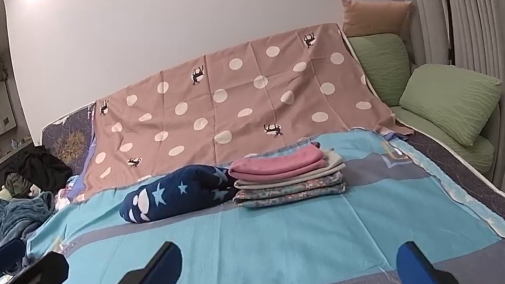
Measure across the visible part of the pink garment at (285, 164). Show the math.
Real size ≈ 19.1 cm
Opposite edges: (231, 176), (323, 156)
Size in pixels = sqrt((323 - 231)^2 + (176 - 156)^2) = 94 px
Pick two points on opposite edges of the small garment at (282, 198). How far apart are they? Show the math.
Real size ≈ 21.0 cm
Opposite edges: (241, 206), (346, 187)
Size in pixels = sqrt((346 - 241)^2 + (206 - 187)^2) = 107 px
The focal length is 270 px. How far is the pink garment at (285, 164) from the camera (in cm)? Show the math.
Depth = focal length * real size / size in pixels = 270 * 19.1 / 94 = 54.9 cm
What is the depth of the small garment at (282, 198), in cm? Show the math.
Depth = focal length * real size / size in pixels = 270 * 21.0 / 107 = 53.0 cm
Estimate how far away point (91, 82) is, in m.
1.25
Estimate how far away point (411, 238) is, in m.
0.39
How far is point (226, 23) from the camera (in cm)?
127.7
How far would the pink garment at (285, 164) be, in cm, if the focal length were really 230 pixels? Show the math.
Depth = focal length * real size / size in pixels = 230 * 19.1 / 94 = 46.7 cm
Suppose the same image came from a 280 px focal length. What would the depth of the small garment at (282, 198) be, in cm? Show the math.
Depth = focal length * real size / size in pixels = 280 * 21.0 / 107 = 55.0 cm
